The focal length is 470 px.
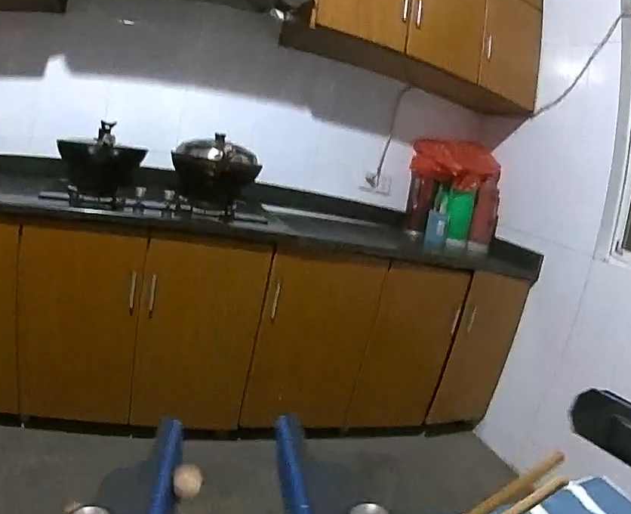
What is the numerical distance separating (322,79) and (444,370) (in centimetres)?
130.8

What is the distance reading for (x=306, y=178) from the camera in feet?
6.577

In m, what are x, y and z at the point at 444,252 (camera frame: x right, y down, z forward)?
(0.499, -0.024, 1.759)

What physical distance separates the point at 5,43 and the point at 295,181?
136.0 cm

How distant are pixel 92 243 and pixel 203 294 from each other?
1.204 feet

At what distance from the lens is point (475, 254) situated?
191.1cm

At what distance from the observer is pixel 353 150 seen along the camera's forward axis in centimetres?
205.6

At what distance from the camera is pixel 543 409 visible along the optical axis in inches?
67.25

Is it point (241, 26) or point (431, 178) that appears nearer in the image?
point (241, 26)

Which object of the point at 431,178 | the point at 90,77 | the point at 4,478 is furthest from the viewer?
the point at 431,178

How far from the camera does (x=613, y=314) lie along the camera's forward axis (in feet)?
4.890

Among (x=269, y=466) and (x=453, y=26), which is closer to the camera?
(x=269, y=466)

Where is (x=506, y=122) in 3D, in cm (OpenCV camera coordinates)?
(96.1, -67.2, 211.7)

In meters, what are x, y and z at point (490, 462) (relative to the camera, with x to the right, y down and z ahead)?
(0.796, 0.850, 1.789)

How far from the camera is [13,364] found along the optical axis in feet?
3.895

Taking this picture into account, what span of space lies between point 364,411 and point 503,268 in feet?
2.624

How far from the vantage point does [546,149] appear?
6.161 feet

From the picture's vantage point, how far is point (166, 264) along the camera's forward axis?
1305mm

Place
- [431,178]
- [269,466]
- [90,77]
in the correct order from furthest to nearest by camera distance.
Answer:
[431,178]
[90,77]
[269,466]

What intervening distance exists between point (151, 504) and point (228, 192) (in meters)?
1.528

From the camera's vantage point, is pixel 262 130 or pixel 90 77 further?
pixel 262 130

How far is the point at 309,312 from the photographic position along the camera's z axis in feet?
4.980

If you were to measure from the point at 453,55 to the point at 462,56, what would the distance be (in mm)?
49
